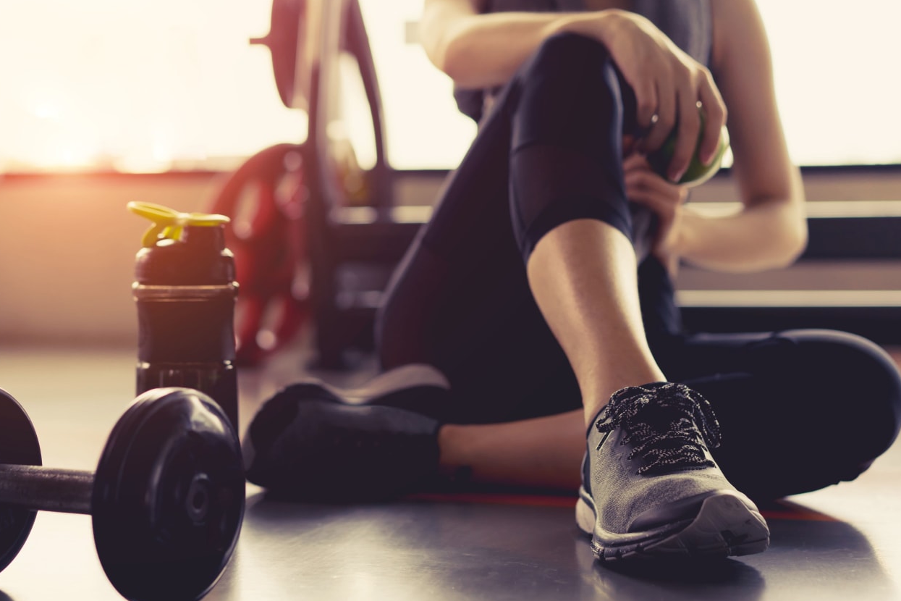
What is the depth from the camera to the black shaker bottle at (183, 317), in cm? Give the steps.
Edges: (225, 216), (235, 431)
Physical size parallel to the image plane ~ 22.6 cm
Apparent size = sqrt((235 - 225)**2 + (431 - 216)**2) = 215 px
Focal length ~ 940 px
Distance from the camera = focal length * physical size / apparent size = 940 * 22.6 / 215 = 98.8 cm
